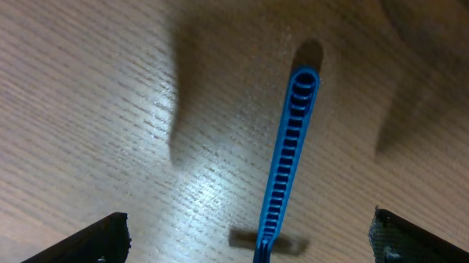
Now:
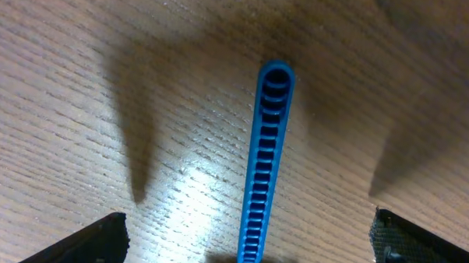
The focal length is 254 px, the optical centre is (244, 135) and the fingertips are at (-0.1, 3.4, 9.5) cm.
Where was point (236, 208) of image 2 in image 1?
[260, 189]
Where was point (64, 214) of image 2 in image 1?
[116, 184]
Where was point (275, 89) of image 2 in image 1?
[302, 89]
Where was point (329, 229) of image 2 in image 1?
[339, 214]
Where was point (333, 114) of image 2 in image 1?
[349, 113]
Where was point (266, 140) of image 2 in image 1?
[290, 140]
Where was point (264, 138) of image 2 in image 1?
[288, 139]
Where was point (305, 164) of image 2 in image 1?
[322, 154]
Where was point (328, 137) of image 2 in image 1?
[343, 132]
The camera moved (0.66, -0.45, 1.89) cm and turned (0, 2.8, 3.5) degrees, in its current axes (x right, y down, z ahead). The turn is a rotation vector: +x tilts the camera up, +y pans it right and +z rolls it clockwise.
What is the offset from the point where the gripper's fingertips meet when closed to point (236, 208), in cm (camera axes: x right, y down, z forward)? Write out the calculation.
Match in image 1: (260, 189)
Lens distortion: small
Without the rotation = (260, 189) rotated by (0, -2.8, -3.5) degrees = (251, 188)
Shift in y = 188 − 208 = -20 px
Pixels from centre = 188 − 135 = 53 px
Depth = (focal length × move down − pixels from centre × move ahead) ÷ shift = (254 × (-0.45) − 53 × 1.89) ÷ (-20) = (-114.3 − 100.17) ÷ (-20) = -214.47 ÷ (-20) = 10.7 cm
Right of the camera = (x − centre x) × depth ÷ focal length = (236 − 244) × 10.7 ÷ 254 = -0.3 cm
Down from the camera = (y − centre y) × depth ÷ focal length = (208 − 135) × 10.7 ÷ 254 = 3.1 cm
From the fingertips = (right, down, depth) − fingertips = (-0.3, 3.1, 10.7) − (-0.1, 3.4, 9.5) = (-0.2, -0.3, 1.2) cm
Would closing now pinch that exact spot? maybe
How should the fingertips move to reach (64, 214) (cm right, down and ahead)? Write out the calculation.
Match in image 1: (116, 184)
Lens distortion: small
Without the rotation = (116, 184) rotated by (0, -2.8, -3.5) degrees = (103, 194)
Shift in x = 103 − 64 = 39 px
Pixels from centre = 103 − 244 = -141 px
Depth = (focal length × move right − pixels from centre × move ahead) ÷ shift = (254 × 0.66 − (-141) × 1.89) ÷ 39 = (167.64 − (-266.49)) ÷ 39 = 434.13 ÷ 39 = 11.1 cm
Right of the camera = (x − centre x) × depth ÷ focal length = (64 − 244) × 11.1 ÷ 254 = -7.9 cm
Down from the camera = (y − centre y) × depth ÷ focal length = (214 − 135) × 11.1 ÷ 254 = 3.5 cm
From the fingertips = (right, down, depth) − fingertips = (-7.9, 3.5, 11.1) − (-0.1, 3.4, 9.5) = (-7.8, 0.1, 1.6) cm
Would closing now pinch that exact spot? no
